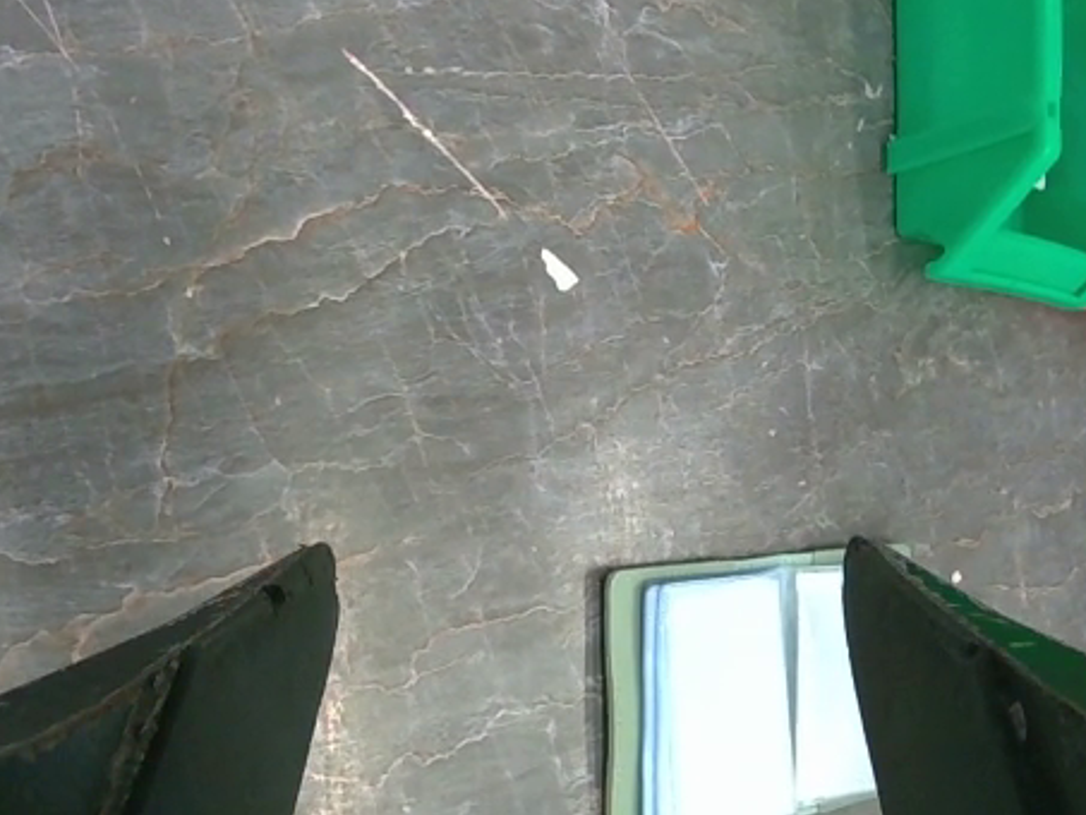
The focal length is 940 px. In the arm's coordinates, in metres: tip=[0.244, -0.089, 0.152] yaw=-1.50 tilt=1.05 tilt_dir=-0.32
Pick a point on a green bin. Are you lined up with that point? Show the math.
Green bin: at (1041, 154)
Going straight down, the gripper lands at: (312, 538)
Gap right in the image ~ 0.252 m
Gap up in the image ~ 0.141 m
Image right, in the arm's axes = (cos(yaw), sin(yaw)) = (cos(-1.50), sin(-1.50)) = (0.071, -0.997)
Image up, in the arm's axes = (-sin(yaw), cos(yaw)) = (0.997, 0.071)
Move = gap right * image right + gap up * image up = 0.252 * (0.071, -0.997) + 0.141 * (0.997, 0.071) = (0.158, -0.241) m
Goal = tip + move = (0.244, -0.089) + (0.158, -0.241) = (0.402, -0.330) m
Distance to move = sqrt(0.158**2 + (-0.241)**2) = 0.288 m
Lined up (within 0.02 m)? 0.288 >= 0.02, so no
